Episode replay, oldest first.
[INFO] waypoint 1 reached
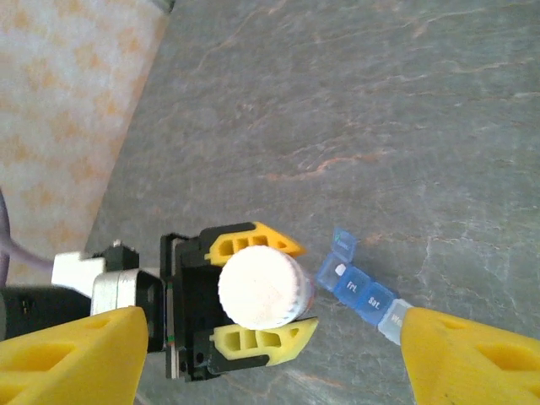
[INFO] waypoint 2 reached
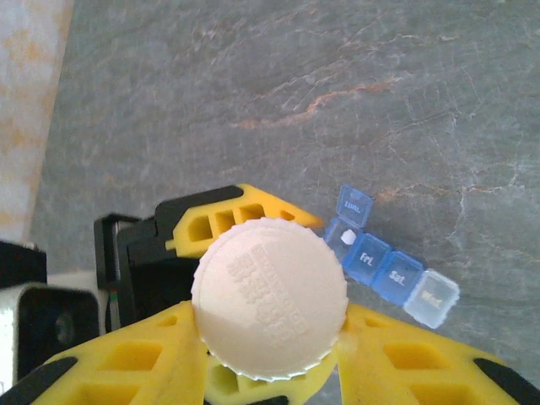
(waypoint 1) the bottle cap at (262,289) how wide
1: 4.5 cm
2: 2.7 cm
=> 1: 4.5 cm
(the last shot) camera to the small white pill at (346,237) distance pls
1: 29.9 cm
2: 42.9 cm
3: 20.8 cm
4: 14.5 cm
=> 1: 29.9 cm
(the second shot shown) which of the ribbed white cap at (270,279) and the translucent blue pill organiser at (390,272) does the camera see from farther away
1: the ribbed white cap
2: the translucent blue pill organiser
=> 2: the translucent blue pill organiser
